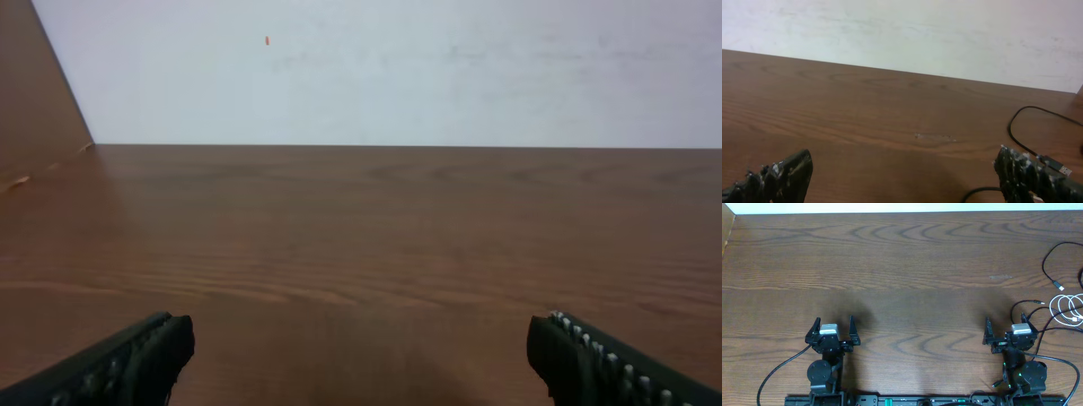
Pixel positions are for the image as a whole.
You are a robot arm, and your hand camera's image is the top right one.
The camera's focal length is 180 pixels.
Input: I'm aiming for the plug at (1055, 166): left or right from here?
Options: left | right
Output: right
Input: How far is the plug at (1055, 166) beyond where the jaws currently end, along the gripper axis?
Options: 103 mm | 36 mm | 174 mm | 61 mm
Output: 174 mm
